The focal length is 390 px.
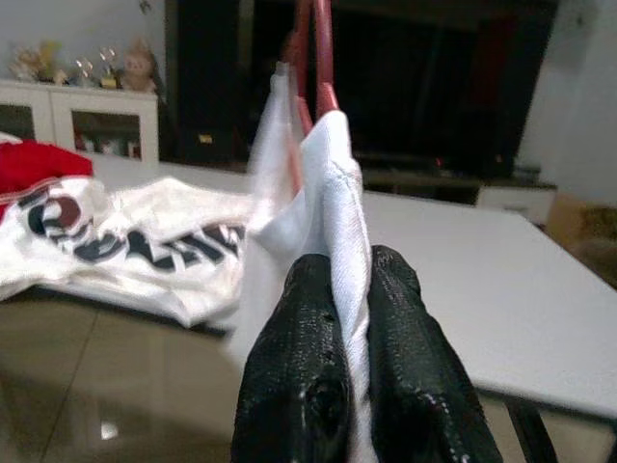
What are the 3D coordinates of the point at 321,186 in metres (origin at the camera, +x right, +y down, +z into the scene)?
(0.003, -0.009, 0.082)

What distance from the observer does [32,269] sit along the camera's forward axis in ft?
1.261

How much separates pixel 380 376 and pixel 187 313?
0.316 m

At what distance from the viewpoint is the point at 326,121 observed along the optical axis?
0.287 feet

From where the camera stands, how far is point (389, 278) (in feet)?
0.233

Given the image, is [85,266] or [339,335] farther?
[85,266]

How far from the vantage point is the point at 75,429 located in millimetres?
986

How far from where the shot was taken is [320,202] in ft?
0.271

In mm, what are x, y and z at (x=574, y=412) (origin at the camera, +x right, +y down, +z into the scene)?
(202, 141, 295)

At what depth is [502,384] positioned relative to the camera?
1.016 feet

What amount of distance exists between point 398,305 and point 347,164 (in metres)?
0.031

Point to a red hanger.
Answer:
[325, 52]

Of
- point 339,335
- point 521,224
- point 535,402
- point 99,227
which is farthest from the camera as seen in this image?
point 521,224

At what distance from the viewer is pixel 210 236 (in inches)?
19.56

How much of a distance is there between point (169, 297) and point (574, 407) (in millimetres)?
345

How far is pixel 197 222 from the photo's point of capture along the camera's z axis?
0.550 metres

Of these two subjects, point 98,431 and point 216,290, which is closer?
point 216,290

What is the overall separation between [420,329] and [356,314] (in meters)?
0.011
